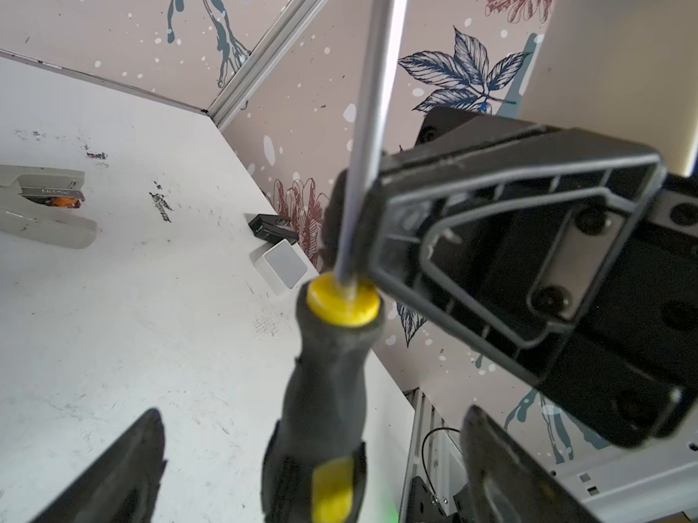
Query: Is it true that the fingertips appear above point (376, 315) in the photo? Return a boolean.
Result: False.
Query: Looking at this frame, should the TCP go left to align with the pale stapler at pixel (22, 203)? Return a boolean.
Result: true
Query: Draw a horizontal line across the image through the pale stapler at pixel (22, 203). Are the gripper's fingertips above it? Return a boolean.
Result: False.
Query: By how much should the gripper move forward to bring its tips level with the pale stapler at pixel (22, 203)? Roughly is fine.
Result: Still 0.20 m.
